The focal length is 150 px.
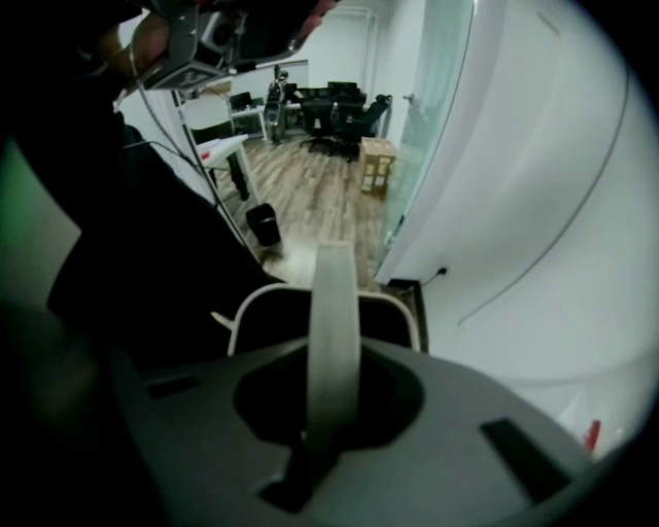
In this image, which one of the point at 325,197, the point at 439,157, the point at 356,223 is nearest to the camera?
the point at 439,157

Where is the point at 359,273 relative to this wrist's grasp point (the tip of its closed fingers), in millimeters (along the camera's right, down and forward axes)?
(211, 23, 973)

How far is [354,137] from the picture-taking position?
1944 mm

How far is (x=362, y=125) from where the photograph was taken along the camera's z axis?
1.761 metres

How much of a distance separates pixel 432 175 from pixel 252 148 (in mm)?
3739

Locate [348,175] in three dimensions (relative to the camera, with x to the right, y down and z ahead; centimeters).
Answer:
(22.9, -113.1, 185.7)

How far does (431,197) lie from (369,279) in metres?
0.688

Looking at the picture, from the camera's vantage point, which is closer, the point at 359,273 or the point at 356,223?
the point at 359,273

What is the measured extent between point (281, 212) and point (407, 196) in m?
1.195

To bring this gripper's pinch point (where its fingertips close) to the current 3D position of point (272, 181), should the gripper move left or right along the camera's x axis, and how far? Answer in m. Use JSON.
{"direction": "left", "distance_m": 0.744}

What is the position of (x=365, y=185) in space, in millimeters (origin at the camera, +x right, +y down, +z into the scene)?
(366, -825, 1550)

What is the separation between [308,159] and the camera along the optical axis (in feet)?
7.123

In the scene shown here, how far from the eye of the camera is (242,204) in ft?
5.130

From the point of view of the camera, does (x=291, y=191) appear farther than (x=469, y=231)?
Yes

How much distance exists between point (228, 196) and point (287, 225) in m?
1.118

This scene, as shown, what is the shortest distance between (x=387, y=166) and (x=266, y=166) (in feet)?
5.943

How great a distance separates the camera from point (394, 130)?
147.4 centimetres

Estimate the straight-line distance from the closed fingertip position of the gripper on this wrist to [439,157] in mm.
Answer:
557

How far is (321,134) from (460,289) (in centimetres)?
271.8

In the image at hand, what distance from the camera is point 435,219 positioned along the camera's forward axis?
53.0 centimetres

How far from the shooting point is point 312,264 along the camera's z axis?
1123mm

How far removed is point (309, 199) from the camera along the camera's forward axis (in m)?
1.560

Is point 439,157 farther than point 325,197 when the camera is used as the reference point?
No

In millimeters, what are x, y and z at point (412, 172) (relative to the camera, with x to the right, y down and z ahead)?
(349, -387, 568)

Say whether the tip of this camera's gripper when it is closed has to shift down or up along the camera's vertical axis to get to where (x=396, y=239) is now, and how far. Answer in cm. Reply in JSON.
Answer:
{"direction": "up", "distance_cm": 16.0}

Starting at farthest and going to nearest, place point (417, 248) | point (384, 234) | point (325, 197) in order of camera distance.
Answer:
point (325, 197) > point (384, 234) > point (417, 248)

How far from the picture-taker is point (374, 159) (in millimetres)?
1310
